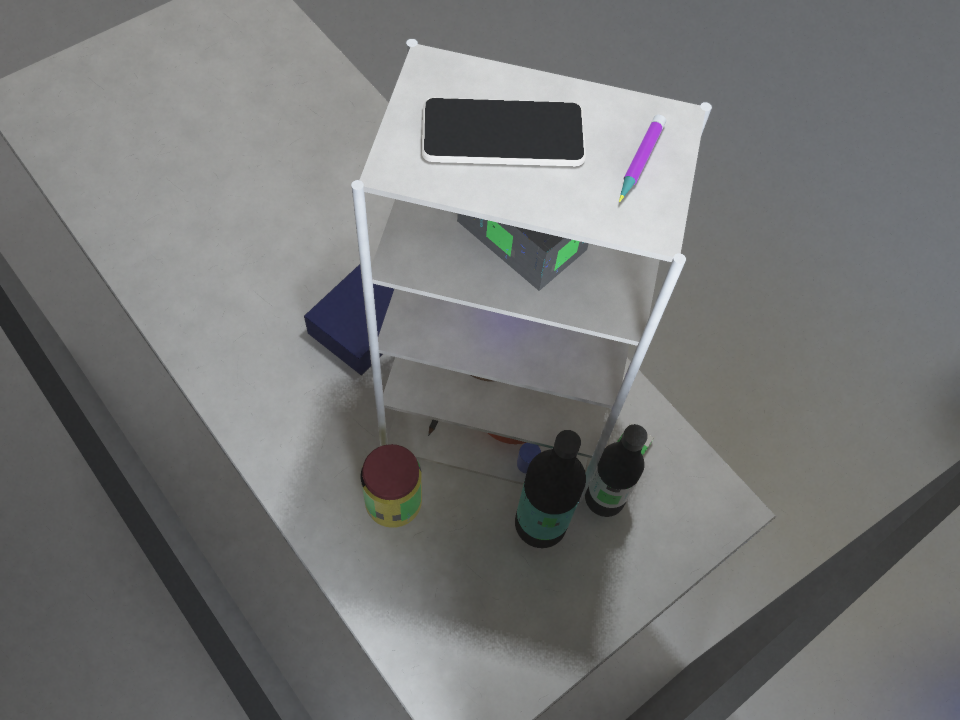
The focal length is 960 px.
Seen from the camera, the spot at (394, 482) lies at a depth of 127 centimeters.
The distance between the camera and the bottle at (551, 492) comes out to 119 centimeters.
Looking at the spot at (626, 280) and the cylinder at (527, 456), the one further back is the cylinder at (527, 456).
Ranking the spot at (378, 300) and the spot at (866, 404) by depth, the farther comes out as the spot at (866, 404).
In terms of distance to the camera, between the spot at (475, 460) and the spot at (597, 164) the larger belongs to the spot at (475, 460).
The jar at (392, 485) lies at roughly 126 centimeters from the camera.
The camera is separated from the spot at (417, 542) by 136 centimeters.
